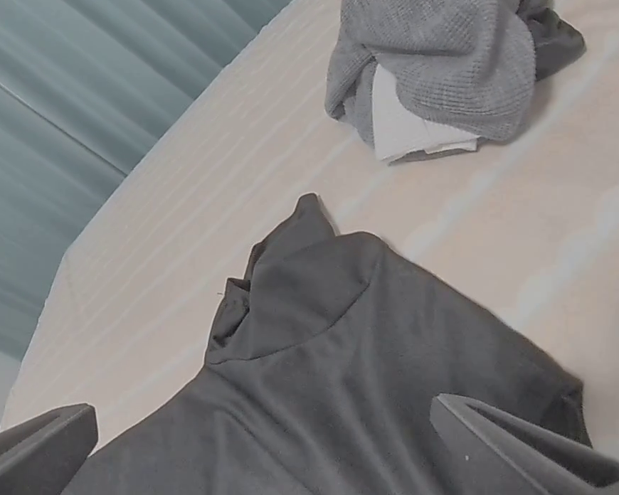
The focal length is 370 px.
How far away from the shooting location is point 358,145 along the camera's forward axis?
330 mm

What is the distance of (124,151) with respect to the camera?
134.0 cm

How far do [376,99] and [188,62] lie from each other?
1194 mm

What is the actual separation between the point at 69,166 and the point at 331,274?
1.51m

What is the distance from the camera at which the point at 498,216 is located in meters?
0.20

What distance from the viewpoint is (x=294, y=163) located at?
38.8 cm

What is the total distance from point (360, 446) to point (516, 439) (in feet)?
0.41

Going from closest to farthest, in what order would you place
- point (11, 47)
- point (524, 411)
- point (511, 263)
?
point (524, 411) → point (511, 263) → point (11, 47)

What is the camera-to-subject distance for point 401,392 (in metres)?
0.18

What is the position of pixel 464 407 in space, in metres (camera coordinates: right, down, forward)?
(0.040, 0.040, 0.088)

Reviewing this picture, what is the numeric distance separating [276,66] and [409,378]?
0.61m

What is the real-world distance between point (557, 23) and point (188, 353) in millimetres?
408

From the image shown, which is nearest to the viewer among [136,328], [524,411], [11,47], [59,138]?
[524,411]

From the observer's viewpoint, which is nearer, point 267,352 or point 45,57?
point 267,352

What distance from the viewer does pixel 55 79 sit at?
3.565ft

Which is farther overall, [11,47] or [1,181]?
[1,181]

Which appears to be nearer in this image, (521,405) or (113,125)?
(521,405)

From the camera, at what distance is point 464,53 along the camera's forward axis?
199mm

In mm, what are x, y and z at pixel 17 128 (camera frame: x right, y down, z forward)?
(-1161, -472, 1143)

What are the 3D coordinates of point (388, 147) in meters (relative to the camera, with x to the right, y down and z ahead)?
(0.060, -0.073, 0.266)

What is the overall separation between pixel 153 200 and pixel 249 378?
1.886 ft

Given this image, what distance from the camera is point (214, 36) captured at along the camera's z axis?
1175 mm

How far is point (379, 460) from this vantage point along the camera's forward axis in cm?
16.9
